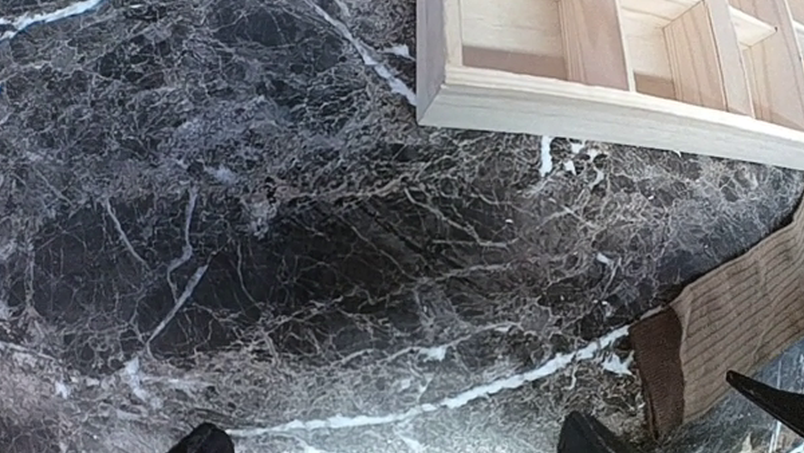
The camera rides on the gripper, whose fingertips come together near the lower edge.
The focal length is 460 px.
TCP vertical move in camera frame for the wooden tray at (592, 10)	Up.
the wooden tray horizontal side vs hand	Right.
